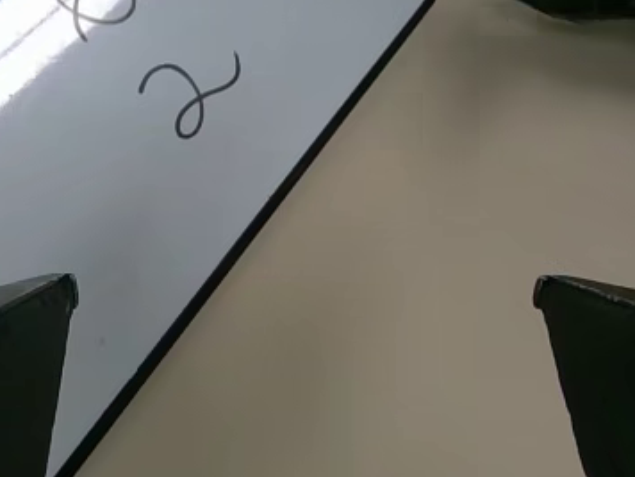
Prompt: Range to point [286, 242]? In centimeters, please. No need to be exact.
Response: Estimated at 29 centimeters.

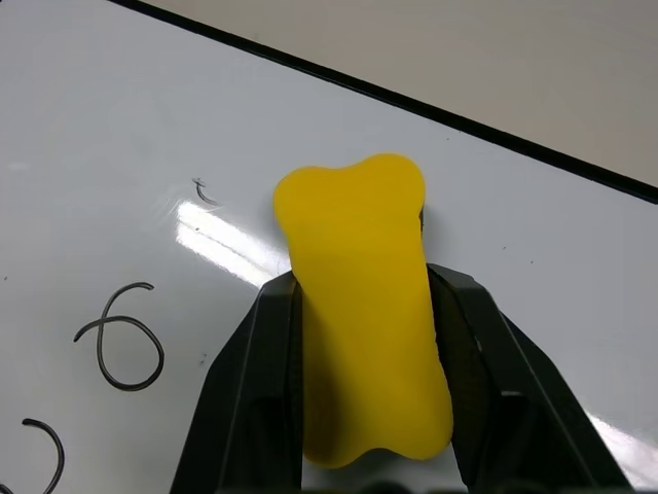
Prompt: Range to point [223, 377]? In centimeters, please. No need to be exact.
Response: Estimated at 7 centimeters.

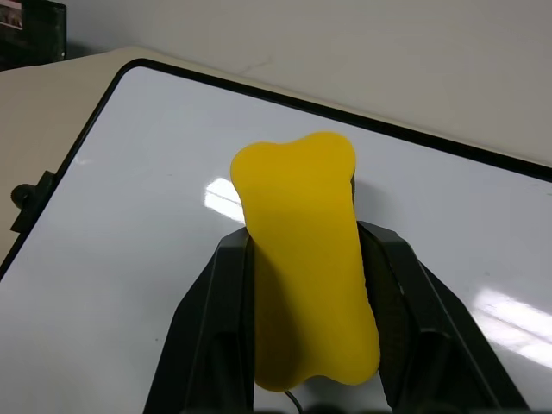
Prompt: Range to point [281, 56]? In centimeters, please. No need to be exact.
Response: Estimated at 48 centimeters.

